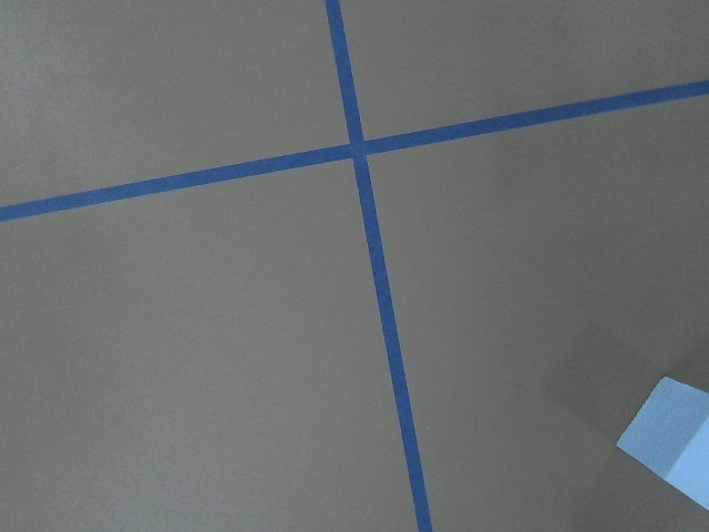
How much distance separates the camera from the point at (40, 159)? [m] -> Approximately 0.361 meters.
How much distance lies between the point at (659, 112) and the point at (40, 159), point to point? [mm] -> Approximately 434 millimeters.
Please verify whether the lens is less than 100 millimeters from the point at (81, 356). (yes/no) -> No.
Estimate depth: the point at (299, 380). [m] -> Approximately 0.366 meters.
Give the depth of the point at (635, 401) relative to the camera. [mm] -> Approximately 365 millimeters.
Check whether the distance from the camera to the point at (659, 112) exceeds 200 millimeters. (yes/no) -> Yes.
